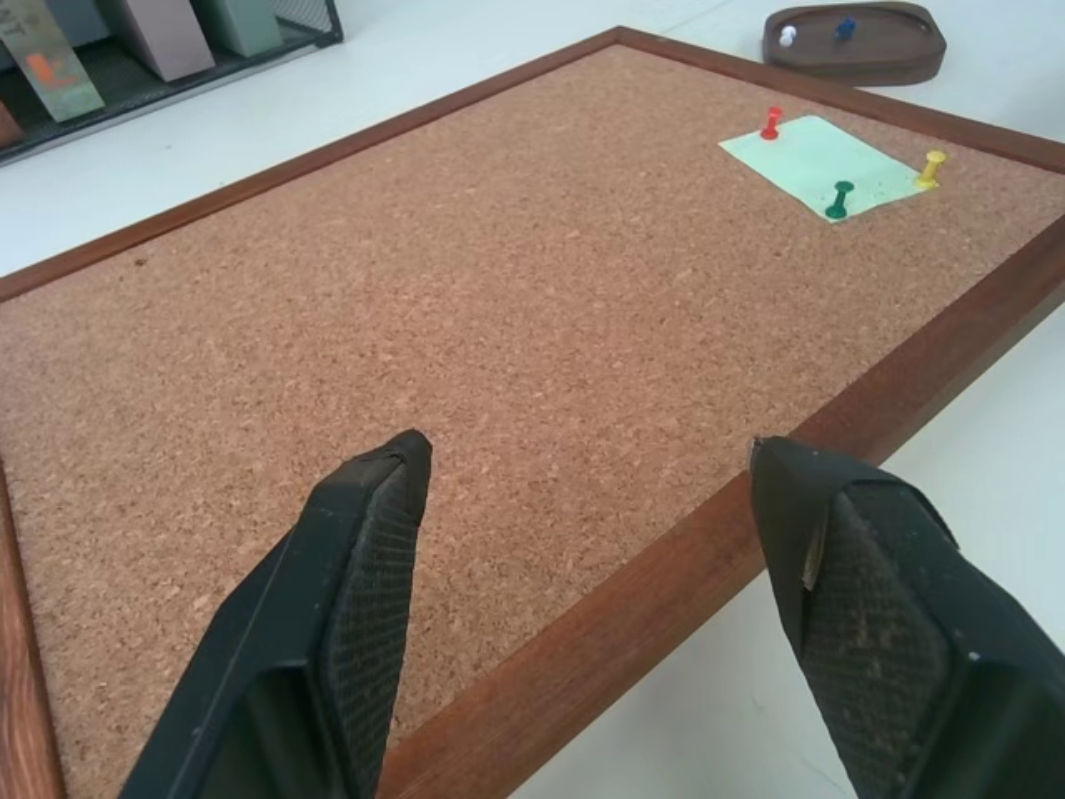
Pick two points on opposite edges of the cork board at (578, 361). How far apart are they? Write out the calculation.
Real size ~ 35.3 cm
Edges: (31, 593), (1038, 168)
Size in the image = sqrt((1038 - 31)**2 + (593 - 168)**2) = 1093 px
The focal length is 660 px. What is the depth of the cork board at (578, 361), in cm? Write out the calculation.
Distance from the camera = focal length * real size / size in the image = 660 * 35.3 / 1093 = 21.3 cm
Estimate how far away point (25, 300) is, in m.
0.26
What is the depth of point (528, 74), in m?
0.36
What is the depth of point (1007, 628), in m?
0.06
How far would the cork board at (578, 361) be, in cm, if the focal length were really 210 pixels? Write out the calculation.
Distance from the camera = focal length * real size / size in the image = 210 * 35.3 / 1093 = 6.8 cm
